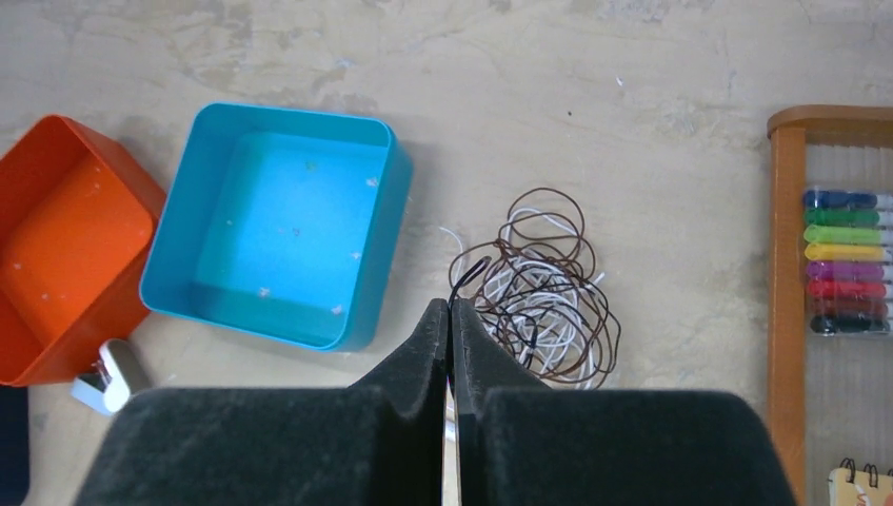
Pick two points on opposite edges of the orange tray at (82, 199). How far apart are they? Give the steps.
Real span ≈ 22.1 cm
Edges: (82, 125), (82, 371)
Span in pixels = 371 − 125 = 246 px
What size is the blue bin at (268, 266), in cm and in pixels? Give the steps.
Real span ≈ 19.5 cm
Edges: (170, 192), (394, 246)
Span in pixels = √((394 − 170)² + (246 − 192)²) = 230 px
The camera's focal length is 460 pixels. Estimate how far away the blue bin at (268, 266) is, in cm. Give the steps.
Distance = focal length × real span ÷ span in pixels = 460 × 19.5 ÷ 230 = 39.0 cm
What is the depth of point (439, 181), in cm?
40.3
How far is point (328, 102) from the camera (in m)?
0.438
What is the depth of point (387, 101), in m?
0.427
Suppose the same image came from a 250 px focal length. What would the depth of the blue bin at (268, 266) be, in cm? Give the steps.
Distance = focal length × real span ÷ span in pixels = 250 × 19.5 ÷ 230 = 21.2 cm
